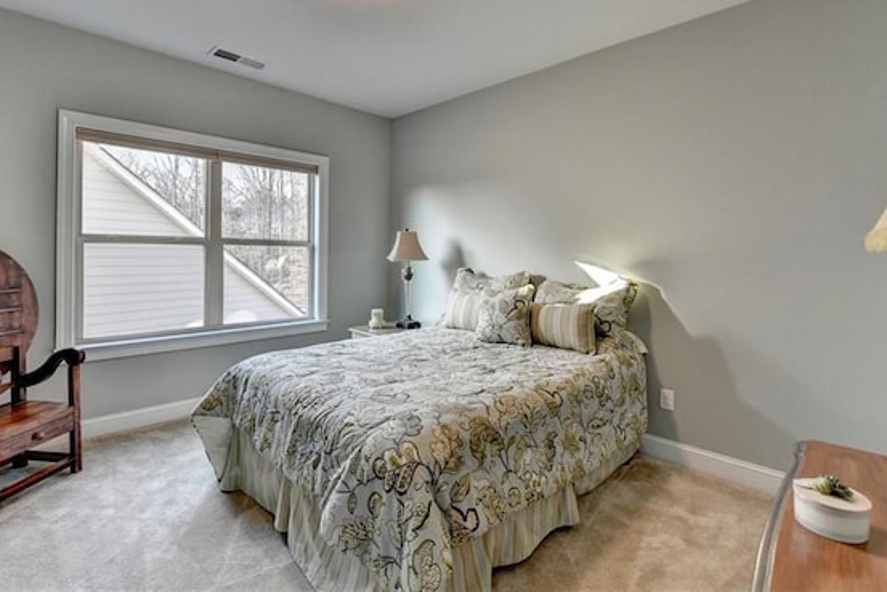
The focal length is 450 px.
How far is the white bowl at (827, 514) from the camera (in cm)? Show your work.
Endpoints: (793, 509), (872, 509)
Physical span ≈ 16.5 cm
Apparent span = 872 − 793 = 79 px
Depth = focal length × physical span / apparent span = 450 × 16.5 / 79 = 94.0 cm
